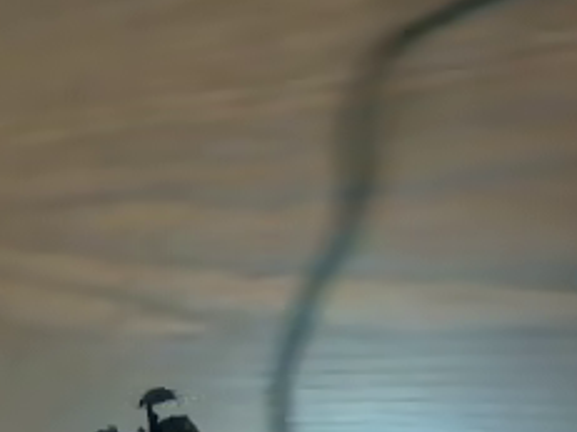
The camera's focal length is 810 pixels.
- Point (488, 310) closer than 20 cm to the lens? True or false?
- false
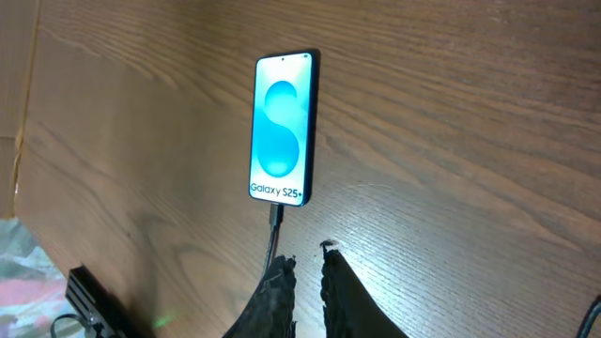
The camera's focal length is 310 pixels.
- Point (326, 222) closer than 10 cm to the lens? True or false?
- false
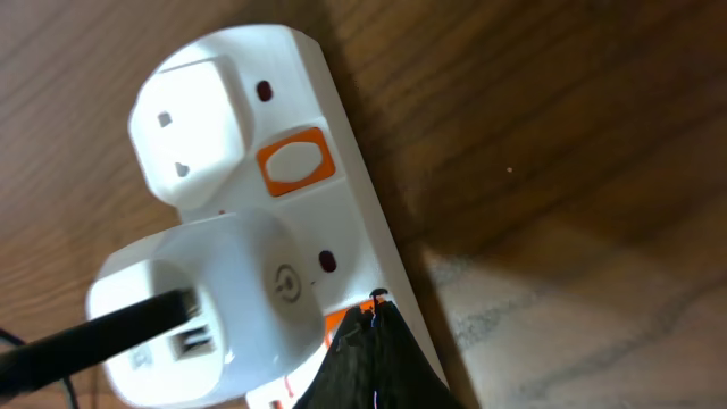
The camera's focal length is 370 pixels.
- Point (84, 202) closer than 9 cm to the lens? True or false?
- false
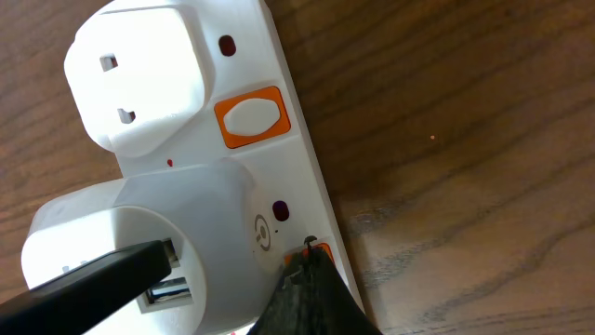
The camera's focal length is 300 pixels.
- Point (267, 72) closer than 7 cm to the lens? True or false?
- false
